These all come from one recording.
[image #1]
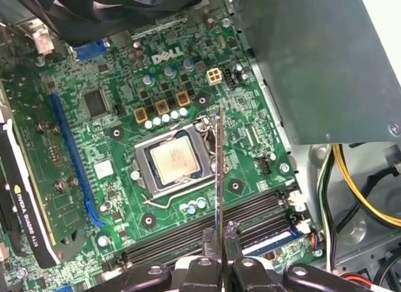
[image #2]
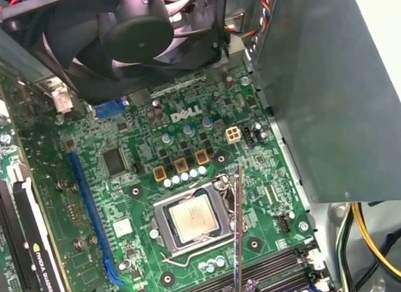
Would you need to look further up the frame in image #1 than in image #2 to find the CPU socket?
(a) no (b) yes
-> (b) yes
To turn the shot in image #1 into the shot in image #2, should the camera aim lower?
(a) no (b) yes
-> (a) no
